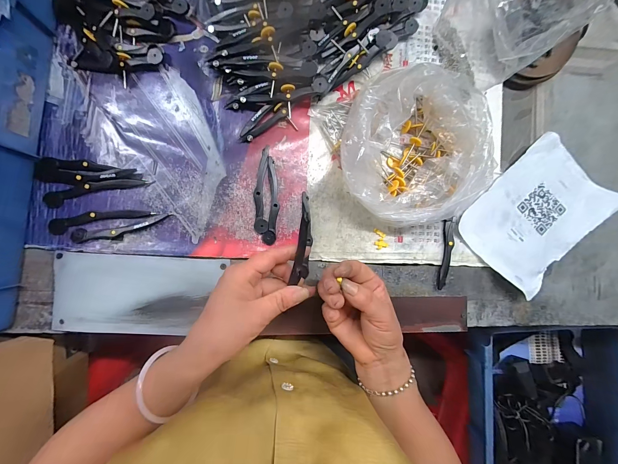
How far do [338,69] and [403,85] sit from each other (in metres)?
0.09

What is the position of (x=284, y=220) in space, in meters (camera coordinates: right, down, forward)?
(-0.032, -0.015, 0.355)

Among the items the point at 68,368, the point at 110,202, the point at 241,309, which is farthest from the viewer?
the point at 68,368

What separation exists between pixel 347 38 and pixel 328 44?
2.3cm

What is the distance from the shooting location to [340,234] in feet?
1.19

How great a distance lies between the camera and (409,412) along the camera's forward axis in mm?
301

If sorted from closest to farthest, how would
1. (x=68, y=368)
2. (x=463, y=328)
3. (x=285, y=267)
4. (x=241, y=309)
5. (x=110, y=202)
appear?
(x=241, y=309) < (x=285, y=267) < (x=110, y=202) < (x=463, y=328) < (x=68, y=368)

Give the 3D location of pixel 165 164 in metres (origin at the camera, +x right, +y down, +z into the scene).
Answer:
(-0.182, -0.086, 0.341)

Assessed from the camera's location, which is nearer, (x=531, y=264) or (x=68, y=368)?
(x=531, y=264)

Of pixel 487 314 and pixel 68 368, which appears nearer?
pixel 487 314

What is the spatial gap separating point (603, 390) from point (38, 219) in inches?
39.58

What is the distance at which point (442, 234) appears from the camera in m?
0.37

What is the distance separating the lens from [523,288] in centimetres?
36.5

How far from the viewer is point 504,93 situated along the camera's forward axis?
15.17 inches

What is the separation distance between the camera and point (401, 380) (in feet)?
0.99

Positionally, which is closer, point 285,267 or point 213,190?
point 285,267

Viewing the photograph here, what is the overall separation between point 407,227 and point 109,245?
0.38m

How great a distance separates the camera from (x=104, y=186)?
12.99 inches

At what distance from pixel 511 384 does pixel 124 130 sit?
2.581 ft

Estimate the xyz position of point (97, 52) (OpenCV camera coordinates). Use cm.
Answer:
(-24.6, -20.8, 31.3)

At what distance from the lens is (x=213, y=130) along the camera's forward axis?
13.64 inches

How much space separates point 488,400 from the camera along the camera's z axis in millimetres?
479

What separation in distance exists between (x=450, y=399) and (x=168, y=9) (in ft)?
2.78
